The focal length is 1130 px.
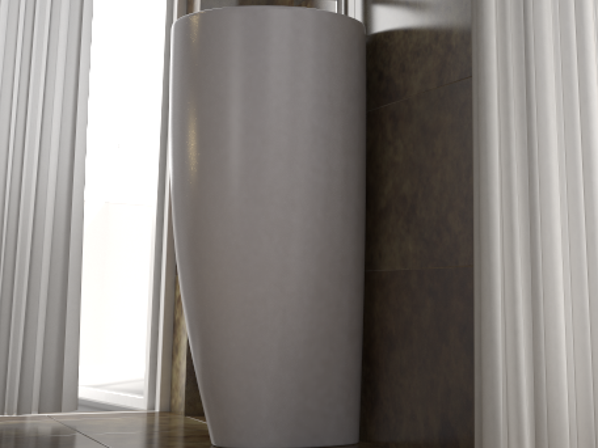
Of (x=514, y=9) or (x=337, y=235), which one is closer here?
(x=514, y=9)

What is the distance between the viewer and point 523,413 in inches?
76.6

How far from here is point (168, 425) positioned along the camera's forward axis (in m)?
2.94

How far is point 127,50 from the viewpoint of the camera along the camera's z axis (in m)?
3.67

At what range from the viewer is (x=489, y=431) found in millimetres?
2009

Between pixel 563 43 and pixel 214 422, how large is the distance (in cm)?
114

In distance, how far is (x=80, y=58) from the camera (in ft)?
10.1

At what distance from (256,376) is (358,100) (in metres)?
0.61

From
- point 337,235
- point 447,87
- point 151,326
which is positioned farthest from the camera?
point 151,326

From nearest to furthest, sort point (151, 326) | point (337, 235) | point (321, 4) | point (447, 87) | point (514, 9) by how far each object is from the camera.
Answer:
point (514, 9) → point (447, 87) → point (337, 235) → point (321, 4) → point (151, 326)

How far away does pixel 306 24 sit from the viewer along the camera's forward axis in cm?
241

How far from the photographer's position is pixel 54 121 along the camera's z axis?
3048 mm

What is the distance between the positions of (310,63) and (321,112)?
0.11m

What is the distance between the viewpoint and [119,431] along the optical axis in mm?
2792

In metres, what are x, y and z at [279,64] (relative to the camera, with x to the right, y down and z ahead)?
(-0.04, -0.33, 2.39)

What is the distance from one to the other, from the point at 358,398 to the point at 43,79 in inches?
47.2

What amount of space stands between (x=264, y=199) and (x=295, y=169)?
9cm

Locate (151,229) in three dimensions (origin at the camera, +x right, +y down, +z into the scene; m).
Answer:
(-0.43, 0.01, 3.43)

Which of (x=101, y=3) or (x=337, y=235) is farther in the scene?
(x=101, y=3)

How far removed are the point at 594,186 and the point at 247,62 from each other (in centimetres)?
88

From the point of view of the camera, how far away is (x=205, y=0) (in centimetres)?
324

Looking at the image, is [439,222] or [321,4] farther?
[321,4]

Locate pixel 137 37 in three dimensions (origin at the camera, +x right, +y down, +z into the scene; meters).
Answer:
(-0.52, -0.59, 3.61)
